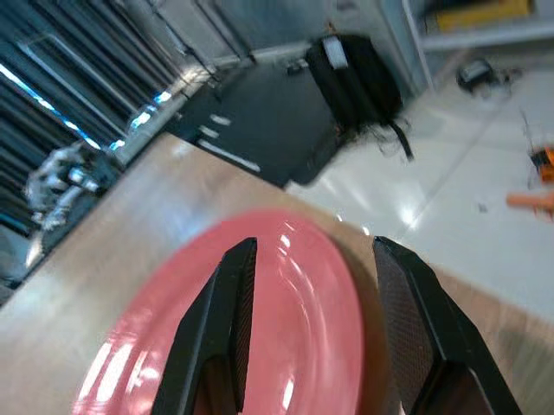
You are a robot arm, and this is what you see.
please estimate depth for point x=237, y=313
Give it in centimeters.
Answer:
It's about 7.5 cm away.
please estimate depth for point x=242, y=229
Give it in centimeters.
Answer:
It's about 24.4 cm away.
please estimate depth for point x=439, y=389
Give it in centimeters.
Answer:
It's about 6.6 cm away.
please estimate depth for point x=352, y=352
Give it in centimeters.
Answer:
It's about 14.1 cm away.
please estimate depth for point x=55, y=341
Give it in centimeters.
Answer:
It's about 36.9 cm away.
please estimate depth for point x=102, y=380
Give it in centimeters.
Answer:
It's about 24.2 cm away.
